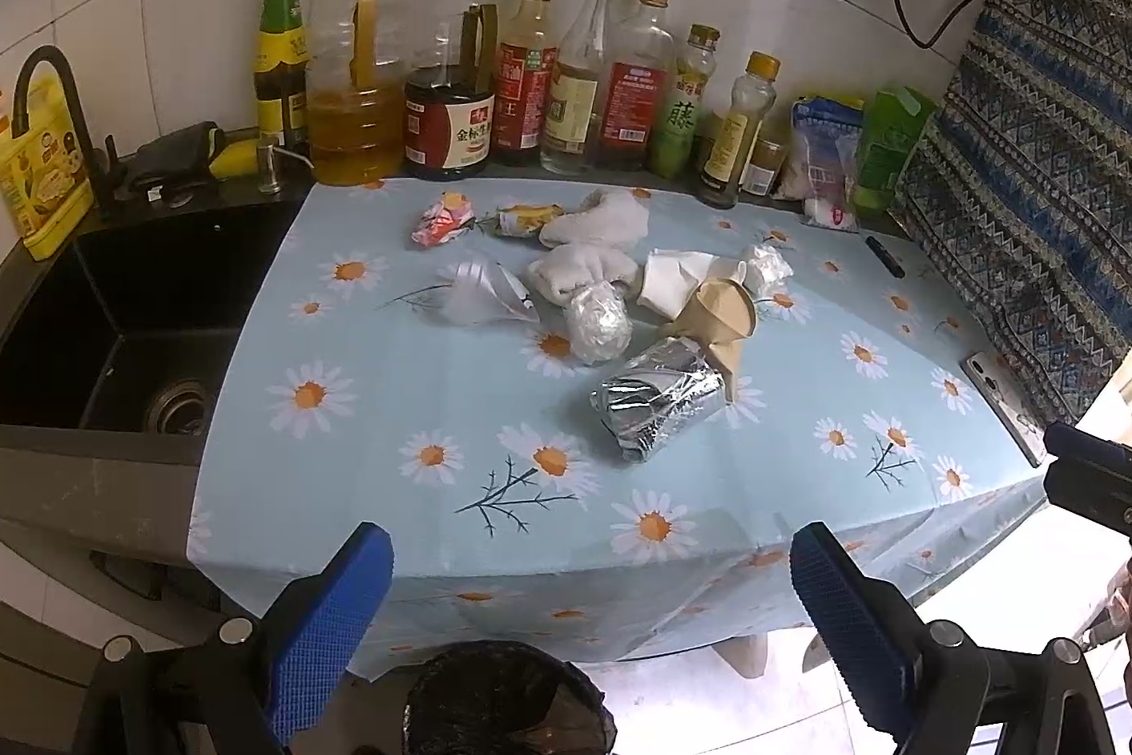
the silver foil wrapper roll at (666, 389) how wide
0.074 m
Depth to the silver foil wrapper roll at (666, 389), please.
0.292 m
